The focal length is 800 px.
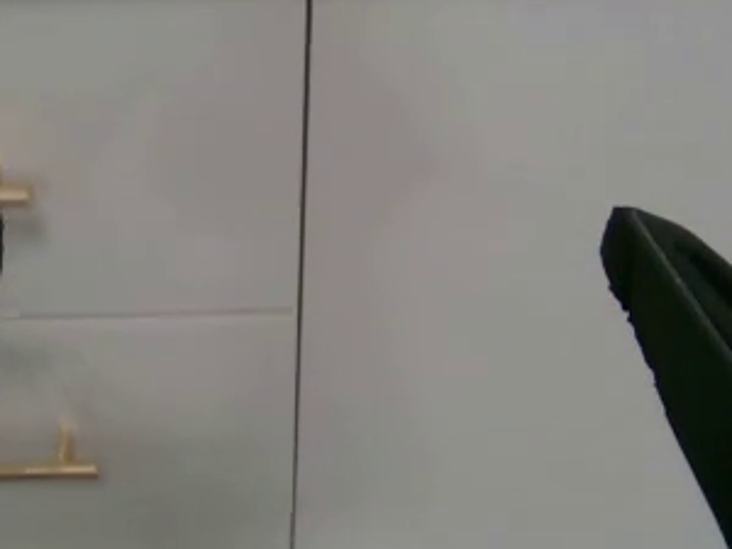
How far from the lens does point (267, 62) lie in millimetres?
339

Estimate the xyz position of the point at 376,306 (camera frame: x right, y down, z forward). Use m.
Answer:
(0.004, 0.018, 0.464)

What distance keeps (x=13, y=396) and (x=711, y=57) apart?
42.4cm

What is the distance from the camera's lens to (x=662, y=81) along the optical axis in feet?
1.223

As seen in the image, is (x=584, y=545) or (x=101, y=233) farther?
(x=584, y=545)

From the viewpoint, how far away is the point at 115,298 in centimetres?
43.1

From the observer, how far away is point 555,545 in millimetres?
719

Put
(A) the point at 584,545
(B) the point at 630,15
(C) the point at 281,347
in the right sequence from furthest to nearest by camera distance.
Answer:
(A) the point at 584,545 > (C) the point at 281,347 > (B) the point at 630,15

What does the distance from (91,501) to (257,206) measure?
312mm

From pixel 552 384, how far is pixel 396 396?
0.100m

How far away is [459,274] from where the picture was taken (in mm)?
452

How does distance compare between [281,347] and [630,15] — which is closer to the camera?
[630,15]

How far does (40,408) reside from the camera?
49.2 centimetres

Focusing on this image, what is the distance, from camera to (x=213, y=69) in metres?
0.338

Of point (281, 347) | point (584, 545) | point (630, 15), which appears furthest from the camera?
point (584, 545)

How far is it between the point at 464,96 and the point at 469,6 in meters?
0.045

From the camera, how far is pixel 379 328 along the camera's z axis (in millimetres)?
477

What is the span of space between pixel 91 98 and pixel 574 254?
266mm

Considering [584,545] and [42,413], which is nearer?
[42,413]

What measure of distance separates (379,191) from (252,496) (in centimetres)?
30.1

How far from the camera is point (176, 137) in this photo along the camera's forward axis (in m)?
0.361

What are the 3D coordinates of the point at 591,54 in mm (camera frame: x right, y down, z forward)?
(95, -95, 358)

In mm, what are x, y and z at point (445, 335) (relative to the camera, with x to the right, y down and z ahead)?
(45, 36, 491)
